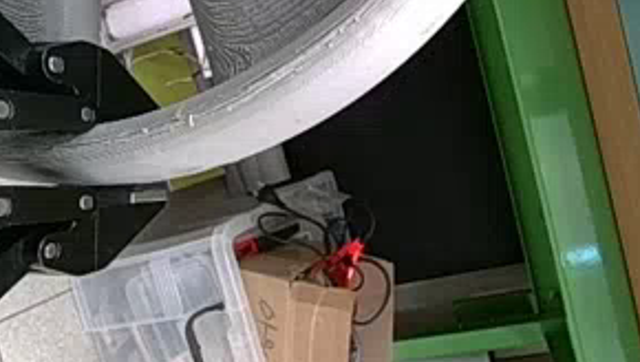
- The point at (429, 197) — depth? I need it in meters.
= 1.237
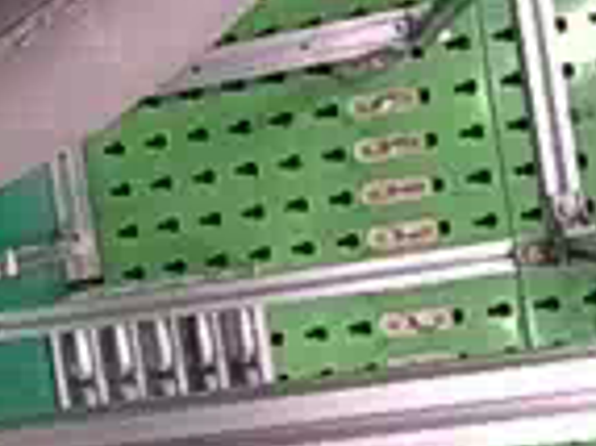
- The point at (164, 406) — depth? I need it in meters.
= 0.245
